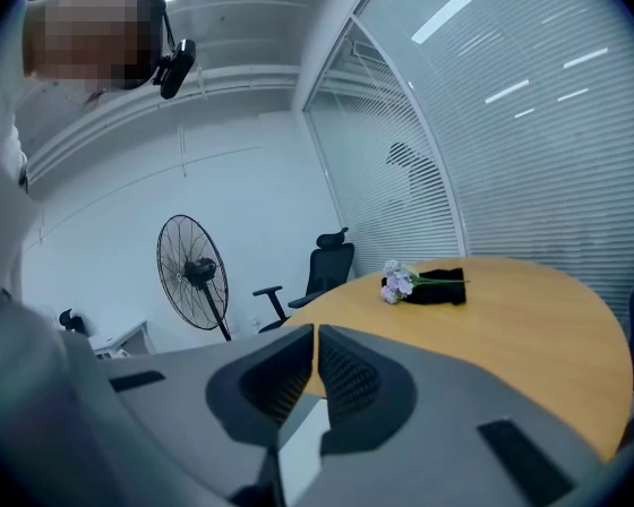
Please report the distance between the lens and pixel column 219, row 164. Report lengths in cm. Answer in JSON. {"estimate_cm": 148.1}
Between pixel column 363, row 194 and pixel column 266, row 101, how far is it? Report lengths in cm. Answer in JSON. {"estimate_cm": 180.7}
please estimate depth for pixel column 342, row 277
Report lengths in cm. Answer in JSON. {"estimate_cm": 122.6}
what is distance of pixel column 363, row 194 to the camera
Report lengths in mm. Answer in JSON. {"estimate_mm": 1219}
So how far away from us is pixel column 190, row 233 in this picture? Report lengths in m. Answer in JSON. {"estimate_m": 0.988}
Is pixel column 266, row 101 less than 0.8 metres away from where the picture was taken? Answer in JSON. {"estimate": false}
